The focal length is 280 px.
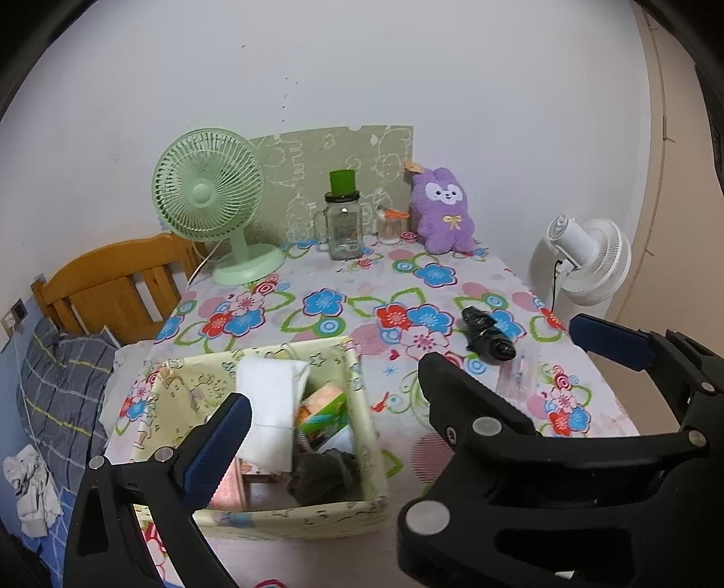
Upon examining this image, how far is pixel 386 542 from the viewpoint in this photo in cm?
18.0

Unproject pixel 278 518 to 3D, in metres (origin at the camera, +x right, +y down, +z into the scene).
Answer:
(-0.050, 0.117, 0.124)

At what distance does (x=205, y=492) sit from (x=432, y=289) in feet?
1.53

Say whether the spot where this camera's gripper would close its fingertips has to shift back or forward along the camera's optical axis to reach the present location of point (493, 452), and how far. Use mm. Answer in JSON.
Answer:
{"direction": "back", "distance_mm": 80}

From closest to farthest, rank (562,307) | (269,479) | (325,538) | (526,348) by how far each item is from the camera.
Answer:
(325,538), (269,479), (526,348), (562,307)

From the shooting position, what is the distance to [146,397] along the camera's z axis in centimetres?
30.3

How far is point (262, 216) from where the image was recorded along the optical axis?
64.1 cm

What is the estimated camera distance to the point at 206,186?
0.37 metres

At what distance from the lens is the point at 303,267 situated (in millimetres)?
577

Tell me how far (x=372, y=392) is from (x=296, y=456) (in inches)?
5.46

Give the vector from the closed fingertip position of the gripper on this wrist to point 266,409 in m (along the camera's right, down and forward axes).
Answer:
(-0.075, 0.036, 0.064)

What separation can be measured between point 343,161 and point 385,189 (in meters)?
0.13

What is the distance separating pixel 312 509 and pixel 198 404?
0.661 feet

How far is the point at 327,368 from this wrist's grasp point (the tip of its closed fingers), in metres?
0.13

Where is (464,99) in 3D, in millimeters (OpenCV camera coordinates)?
(251, -545, 508)

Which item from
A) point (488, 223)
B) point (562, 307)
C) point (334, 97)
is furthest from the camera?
point (562, 307)

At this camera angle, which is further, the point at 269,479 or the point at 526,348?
the point at 526,348

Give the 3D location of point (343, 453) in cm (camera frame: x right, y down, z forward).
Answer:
(-1.8, 11.5, 21.2)

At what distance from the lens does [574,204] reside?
70.3 cm

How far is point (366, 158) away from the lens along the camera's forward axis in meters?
0.59

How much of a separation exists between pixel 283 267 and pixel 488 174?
0.59 metres

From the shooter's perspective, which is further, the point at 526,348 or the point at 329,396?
the point at 526,348

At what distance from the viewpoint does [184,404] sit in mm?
234

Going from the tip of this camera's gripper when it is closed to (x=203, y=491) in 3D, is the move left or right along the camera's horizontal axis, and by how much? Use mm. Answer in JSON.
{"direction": "left", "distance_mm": 53}

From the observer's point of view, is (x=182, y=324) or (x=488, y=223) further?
(x=488, y=223)

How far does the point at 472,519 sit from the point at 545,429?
296 mm

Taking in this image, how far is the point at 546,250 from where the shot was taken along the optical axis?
2.645 feet
